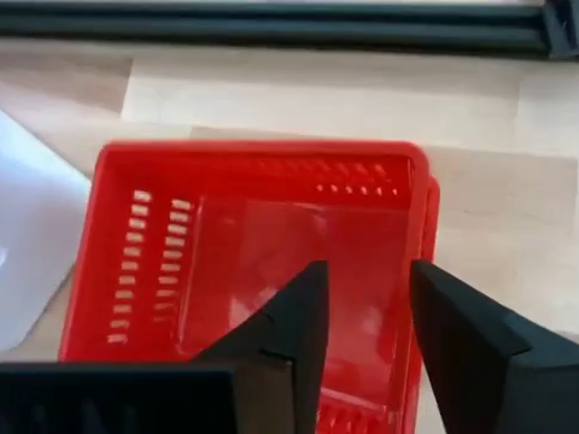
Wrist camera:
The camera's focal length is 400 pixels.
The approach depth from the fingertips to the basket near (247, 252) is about 11.3 centimeters.
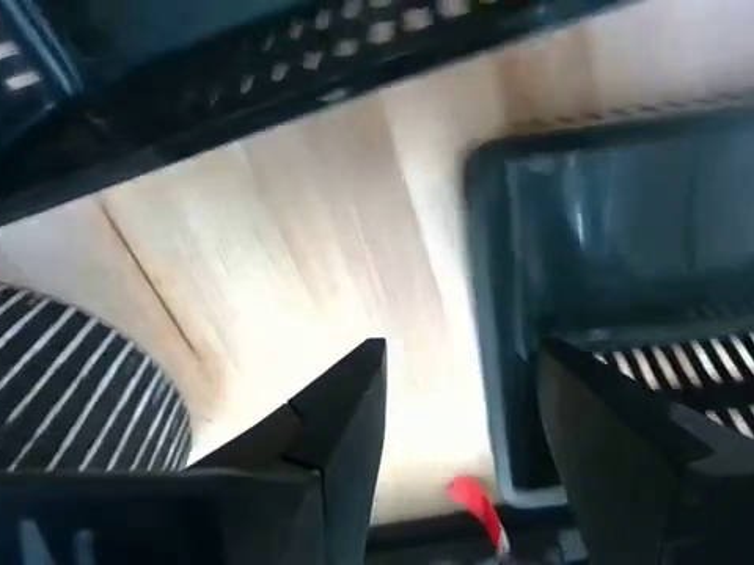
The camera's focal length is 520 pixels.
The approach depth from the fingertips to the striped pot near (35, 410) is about 2.9 centimeters.
